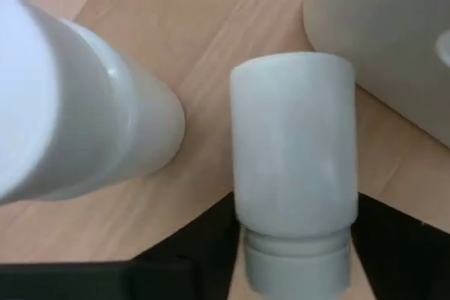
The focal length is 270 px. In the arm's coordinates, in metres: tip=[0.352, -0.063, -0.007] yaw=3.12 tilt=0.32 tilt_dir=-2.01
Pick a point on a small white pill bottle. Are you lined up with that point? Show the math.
Small white pill bottle: at (293, 167)
Spot straight below the gripper: (291, 199)
Gap right in the image ≈ -0.006 m
Gap up in the image ≈ 0.017 m
Image right, in the arm's axes = (cos(yaw), sin(yaw)) = (cos(3.12), sin(3.12)) = (-1.000, 0.022)
Image up, in the arm's axes = (-sin(yaw), cos(yaw)) = (-0.022, -1.000)
Move = gap right * image right + gap up * image up = -0.006 * (-1.000, 0.022) + 0.017 * (-0.022, -1.000) = (0.006, -0.017) m
Target = tip + move = (0.352, -0.063) + (0.006, -0.017) = (0.358, -0.080) m
Length of the move = sqrt(0.006^2 + (-0.017)^2) = 0.018 m
Lined up (within 0.02 m)? 0.018 < 0.02, so yes
